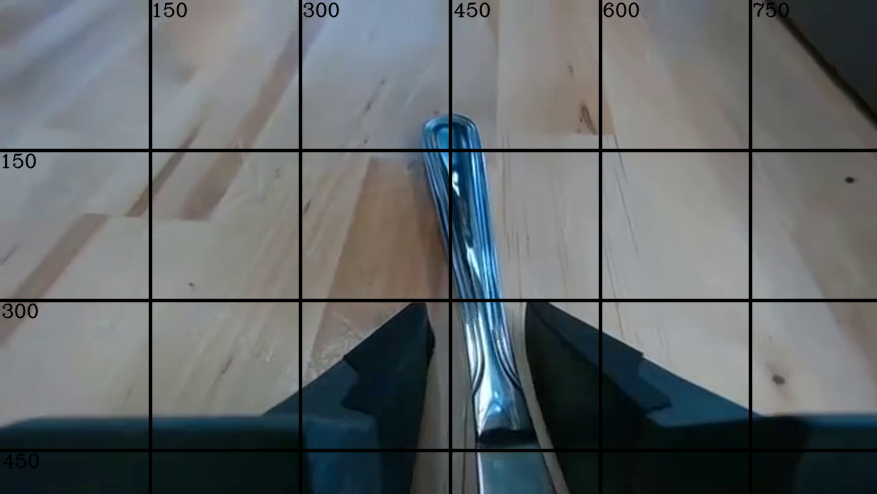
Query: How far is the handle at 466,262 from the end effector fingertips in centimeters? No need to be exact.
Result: 2 centimeters
